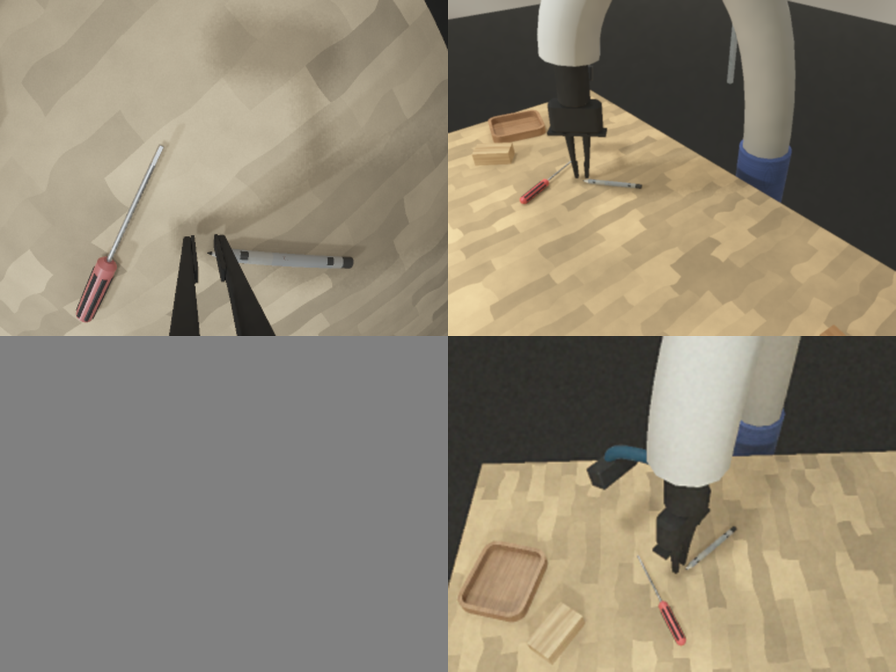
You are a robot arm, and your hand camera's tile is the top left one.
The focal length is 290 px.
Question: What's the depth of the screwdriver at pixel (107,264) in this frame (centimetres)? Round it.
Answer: 14 centimetres

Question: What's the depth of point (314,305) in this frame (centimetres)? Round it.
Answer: 18 centimetres

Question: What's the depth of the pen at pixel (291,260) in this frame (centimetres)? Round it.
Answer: 16 centimetres

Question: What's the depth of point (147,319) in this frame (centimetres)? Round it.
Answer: 17 centimetres

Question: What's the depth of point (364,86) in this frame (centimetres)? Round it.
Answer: 14 centimetres

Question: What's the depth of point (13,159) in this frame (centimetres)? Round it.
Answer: 12 centimetres

